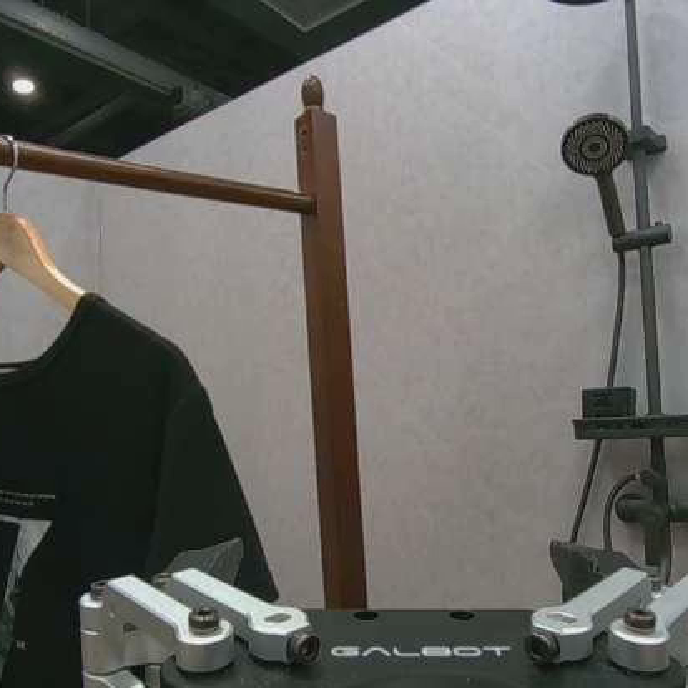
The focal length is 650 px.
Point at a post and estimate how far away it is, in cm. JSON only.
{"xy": [316, 125], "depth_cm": 74.6}
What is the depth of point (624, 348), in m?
1.33
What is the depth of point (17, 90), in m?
4.82
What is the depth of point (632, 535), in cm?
131.3
